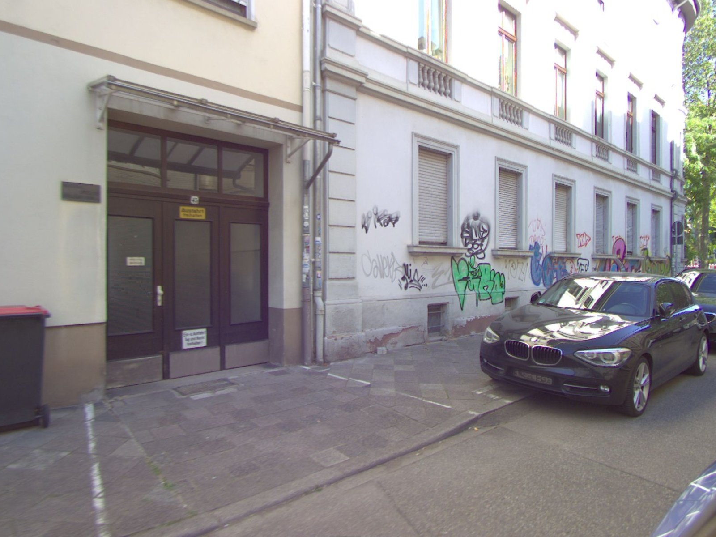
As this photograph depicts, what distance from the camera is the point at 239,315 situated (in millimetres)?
7509

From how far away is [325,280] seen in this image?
6.78m

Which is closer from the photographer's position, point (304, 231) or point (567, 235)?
point (304, 231)

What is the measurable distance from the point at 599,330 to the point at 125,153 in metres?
7.88

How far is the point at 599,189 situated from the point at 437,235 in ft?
25.5

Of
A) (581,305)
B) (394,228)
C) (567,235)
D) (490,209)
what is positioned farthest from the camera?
(567,235)

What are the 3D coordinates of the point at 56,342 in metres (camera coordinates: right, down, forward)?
(-3.11, 0.74, 4.52)

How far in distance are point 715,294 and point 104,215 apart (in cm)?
1051

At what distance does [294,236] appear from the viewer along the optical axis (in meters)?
6.46

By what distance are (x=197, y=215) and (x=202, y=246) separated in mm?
406

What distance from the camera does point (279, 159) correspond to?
21.1 ft

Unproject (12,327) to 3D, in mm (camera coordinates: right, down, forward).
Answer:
(-2944, 487, 3723)

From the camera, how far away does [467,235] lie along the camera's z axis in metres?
9.24

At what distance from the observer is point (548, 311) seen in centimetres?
555

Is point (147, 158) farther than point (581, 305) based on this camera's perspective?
Yes

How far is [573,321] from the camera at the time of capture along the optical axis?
5041 mm

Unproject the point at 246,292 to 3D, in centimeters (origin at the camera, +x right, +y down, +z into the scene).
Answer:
(-186, 39, 734)

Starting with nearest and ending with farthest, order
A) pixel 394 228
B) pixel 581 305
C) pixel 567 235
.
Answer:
pixel 581 305 → pixel 394 228 → pixel 567 235

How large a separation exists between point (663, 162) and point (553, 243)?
10181 mm

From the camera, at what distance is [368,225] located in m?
7.46

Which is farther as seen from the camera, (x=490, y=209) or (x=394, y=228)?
(x=490, y=209)

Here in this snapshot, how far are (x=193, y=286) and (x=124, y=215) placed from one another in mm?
1214

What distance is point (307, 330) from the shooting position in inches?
253
